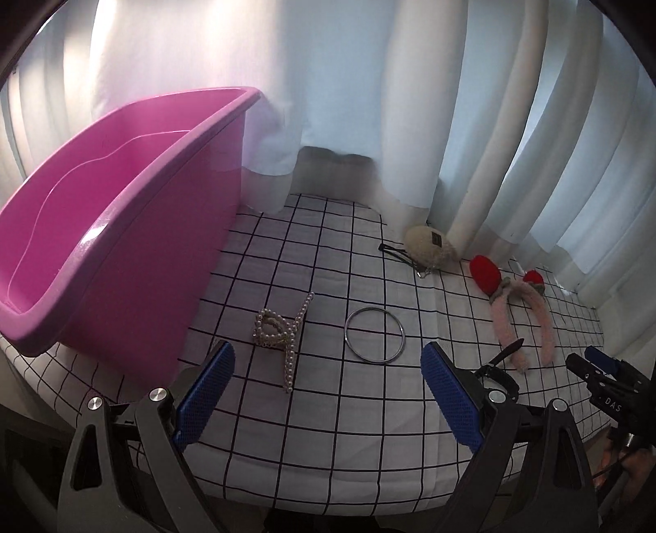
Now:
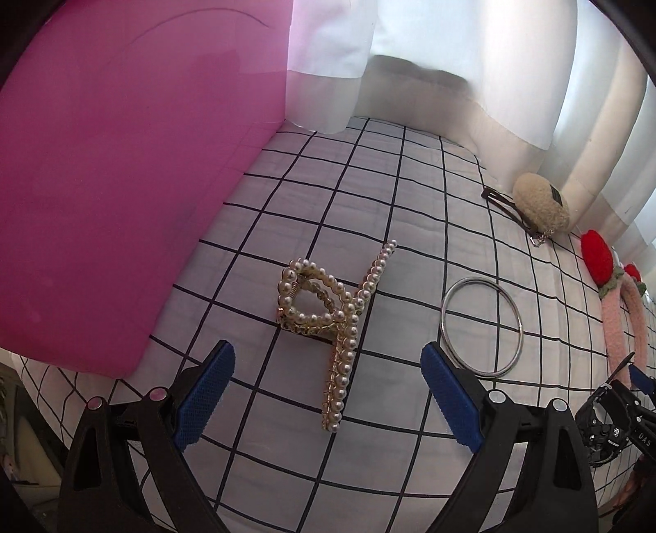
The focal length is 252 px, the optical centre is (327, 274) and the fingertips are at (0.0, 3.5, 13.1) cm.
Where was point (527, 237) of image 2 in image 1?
[414, 272]
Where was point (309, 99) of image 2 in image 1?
[257, 191]
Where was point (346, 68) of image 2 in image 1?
[282, 167]
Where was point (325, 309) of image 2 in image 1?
[277, 332]
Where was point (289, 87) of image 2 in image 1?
[243, 180]
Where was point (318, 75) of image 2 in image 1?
[263, 174]
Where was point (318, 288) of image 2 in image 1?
[273, 322]
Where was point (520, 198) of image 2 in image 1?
[407, 246]
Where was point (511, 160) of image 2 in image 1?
[403, 217]
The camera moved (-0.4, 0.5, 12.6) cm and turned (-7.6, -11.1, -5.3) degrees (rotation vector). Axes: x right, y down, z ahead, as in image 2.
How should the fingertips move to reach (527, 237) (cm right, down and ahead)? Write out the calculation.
Same point in image 1: (414, 272)
Lens distortion: too large to triangulate
Depth ≈ 18.7 cm
Right of the camera ≈ 19.5 cm
Down from the camera ≈ -3.6 cm
Offset = (right, down, depth) − fingertips = (19.5, -3.6, 18.7) − (0.0, 3.5, 13.1) = (19.5, -7.1, 5.6) cm
Would closing now pinch that exact spot? no
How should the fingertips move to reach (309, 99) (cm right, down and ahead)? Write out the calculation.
Same point in image 1: (257, 191)
Lens distortion: too large to triangulate
Depth ≈ 21.3 cm
Right of the camera ≈ -1.9 cm
Down from the camera ≈ -17.9 cm
Offset = (right, down, depth) − fingertips = (-1.9, -17.9, 21.3) − (0.0, 3.5, 13.1) = (-1.9, -21.4, 8.2) cm
Would closing now pinch that exact spot? no
